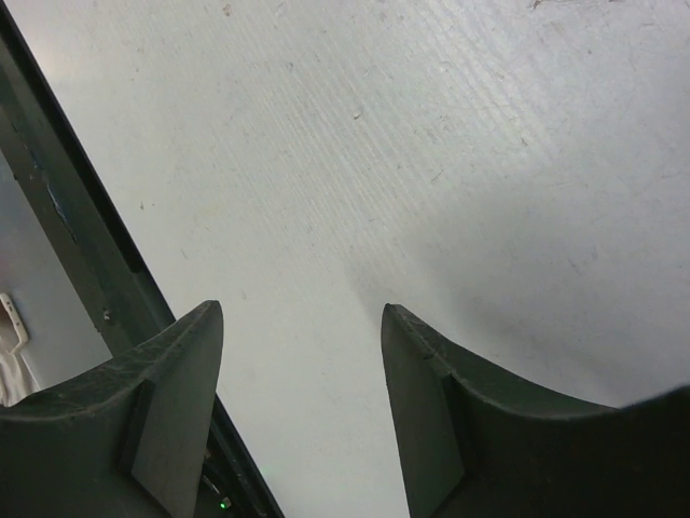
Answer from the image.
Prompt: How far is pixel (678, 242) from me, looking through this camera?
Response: 0.128m

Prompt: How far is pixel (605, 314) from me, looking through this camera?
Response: 0.146m

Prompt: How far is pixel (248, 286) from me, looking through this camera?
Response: 0.259m

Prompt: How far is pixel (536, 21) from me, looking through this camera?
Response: 0.131m

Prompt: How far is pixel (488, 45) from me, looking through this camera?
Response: 0.141m

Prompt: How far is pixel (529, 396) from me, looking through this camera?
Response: 0.077m

